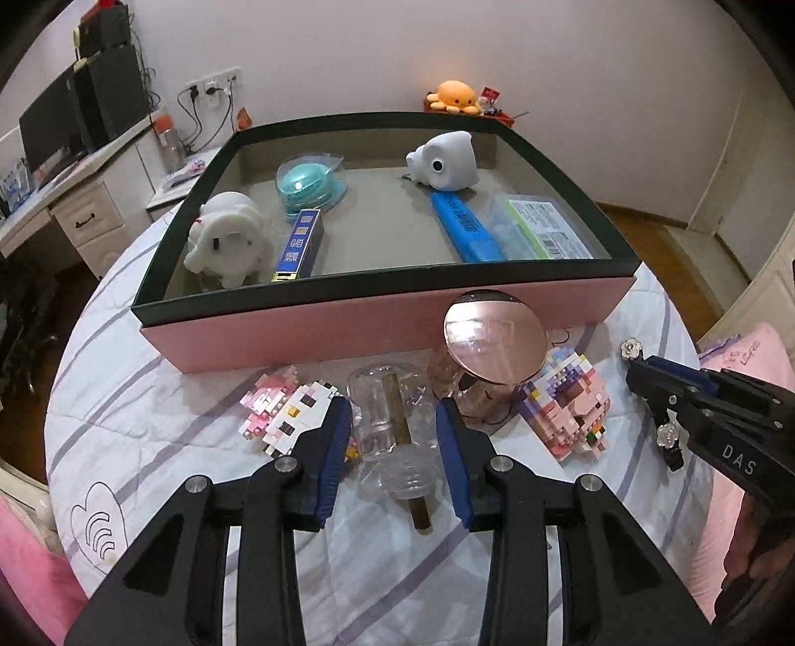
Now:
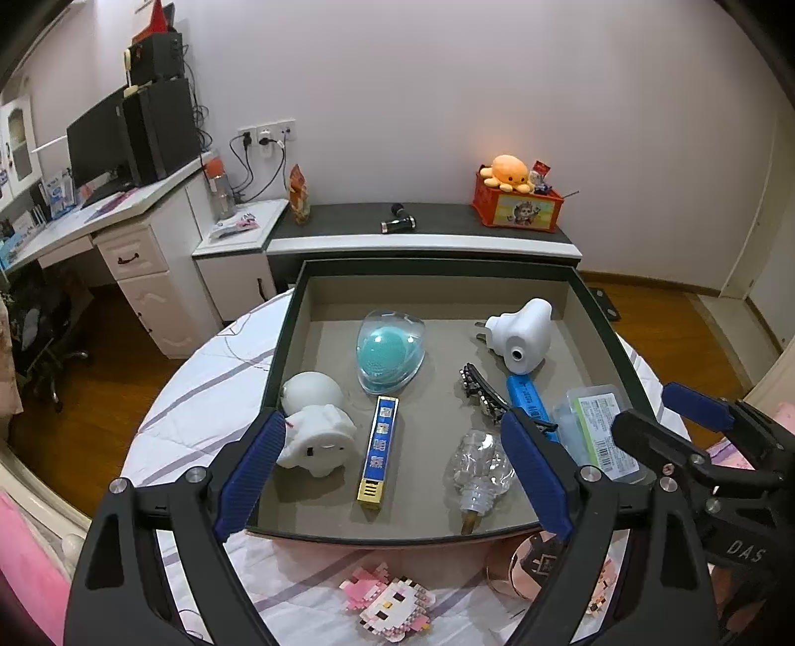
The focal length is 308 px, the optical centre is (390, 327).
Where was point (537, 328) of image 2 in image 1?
[455, 141]
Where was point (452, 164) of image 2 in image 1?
[398, 94]
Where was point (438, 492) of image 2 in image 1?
hidden
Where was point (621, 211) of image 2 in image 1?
[577, 137]
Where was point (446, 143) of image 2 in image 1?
[392, 74]
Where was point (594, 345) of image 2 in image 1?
[526, 174]
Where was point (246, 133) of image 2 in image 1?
[193, 86]
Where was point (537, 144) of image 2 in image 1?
[485, 71]
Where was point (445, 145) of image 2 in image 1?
[390, 76]
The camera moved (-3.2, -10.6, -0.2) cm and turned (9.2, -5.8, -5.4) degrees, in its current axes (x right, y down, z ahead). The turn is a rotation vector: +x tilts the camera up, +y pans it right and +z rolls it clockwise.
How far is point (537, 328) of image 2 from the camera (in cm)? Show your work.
Match in image 1: (455, 141)
Lens distortion: too large to triangulate
Depth ~ 22.8 cm
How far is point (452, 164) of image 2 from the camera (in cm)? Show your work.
Match in image 1: (398, 94)
Lens distortion: too large to triangulate
Depth ~ 112.7 cm
